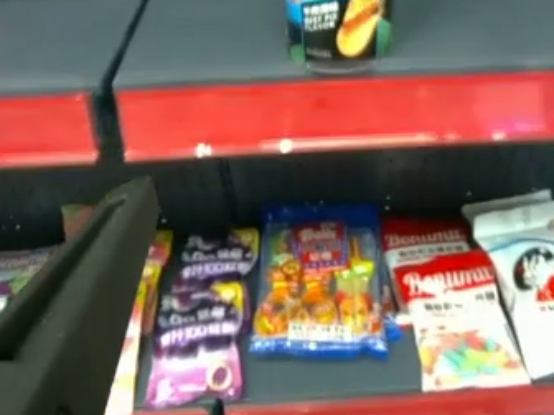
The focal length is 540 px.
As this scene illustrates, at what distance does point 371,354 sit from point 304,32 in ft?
1.393

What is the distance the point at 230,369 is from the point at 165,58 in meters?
0.397

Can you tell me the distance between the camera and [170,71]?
1.079 ft

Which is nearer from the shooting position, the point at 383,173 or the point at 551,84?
the point at 551,84

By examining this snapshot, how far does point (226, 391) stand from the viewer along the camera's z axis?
608 millimetres

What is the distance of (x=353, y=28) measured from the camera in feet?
0.997

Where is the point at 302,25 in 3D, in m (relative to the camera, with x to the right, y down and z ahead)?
(0.015, -0.104, 0.312)

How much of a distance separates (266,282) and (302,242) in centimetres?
7.6

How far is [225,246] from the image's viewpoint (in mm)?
758

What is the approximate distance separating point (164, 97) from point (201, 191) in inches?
18.01

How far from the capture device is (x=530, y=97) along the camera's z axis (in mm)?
311

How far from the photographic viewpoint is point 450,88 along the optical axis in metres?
0.312

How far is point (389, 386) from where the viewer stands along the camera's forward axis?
604mm

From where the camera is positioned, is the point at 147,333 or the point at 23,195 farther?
the point at 23,195

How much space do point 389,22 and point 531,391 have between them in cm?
48.4

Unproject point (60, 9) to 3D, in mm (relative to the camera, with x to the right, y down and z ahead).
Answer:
(-163, -150, 426)

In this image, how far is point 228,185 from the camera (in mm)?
772

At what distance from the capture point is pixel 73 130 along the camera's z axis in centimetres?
33.9

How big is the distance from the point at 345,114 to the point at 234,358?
39.9cm

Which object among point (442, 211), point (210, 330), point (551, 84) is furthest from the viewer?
point (442, 211)

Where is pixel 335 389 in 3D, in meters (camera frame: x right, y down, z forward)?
(0.068, 0.210, 0.607)

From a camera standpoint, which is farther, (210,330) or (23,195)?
(23,195)

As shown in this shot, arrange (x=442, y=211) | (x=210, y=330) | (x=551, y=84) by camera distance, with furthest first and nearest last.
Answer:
(x=442, y=211)
(x=210, y=330)
(x=551, y=84)
